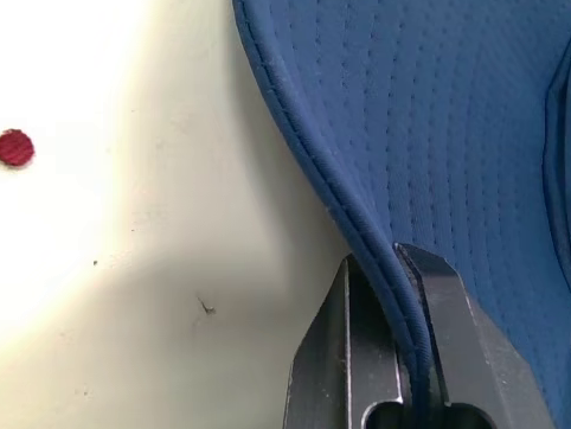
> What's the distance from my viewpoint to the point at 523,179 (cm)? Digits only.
13.6
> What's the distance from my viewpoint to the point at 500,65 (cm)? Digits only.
13.3
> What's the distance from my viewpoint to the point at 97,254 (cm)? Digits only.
8.6
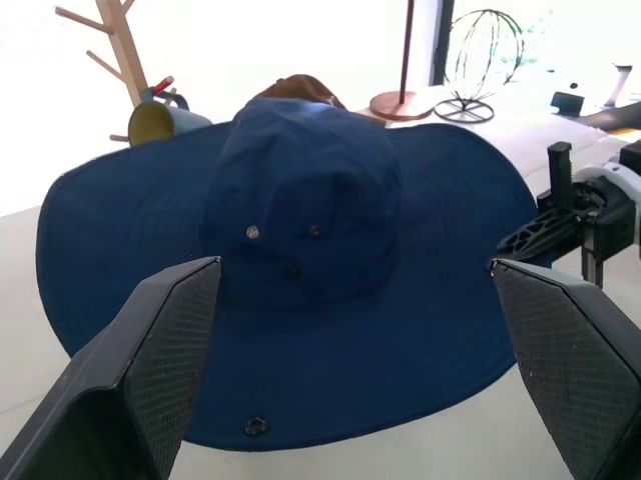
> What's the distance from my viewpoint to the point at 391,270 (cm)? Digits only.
21.9
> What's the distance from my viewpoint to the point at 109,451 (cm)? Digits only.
6.0
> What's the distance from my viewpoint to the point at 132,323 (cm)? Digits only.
6.7
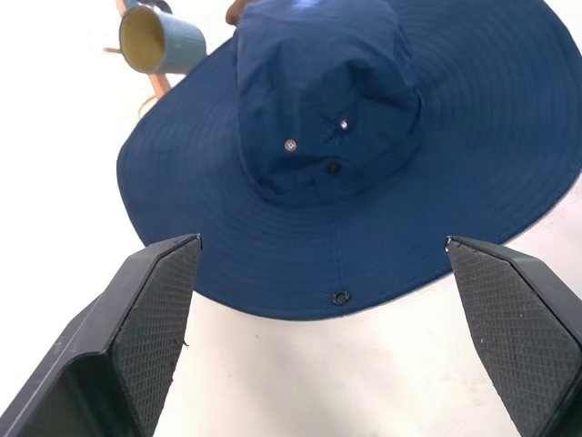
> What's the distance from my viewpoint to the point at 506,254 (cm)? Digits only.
8.1
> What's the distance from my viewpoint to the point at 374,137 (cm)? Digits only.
17.9
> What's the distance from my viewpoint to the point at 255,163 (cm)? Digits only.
19.7
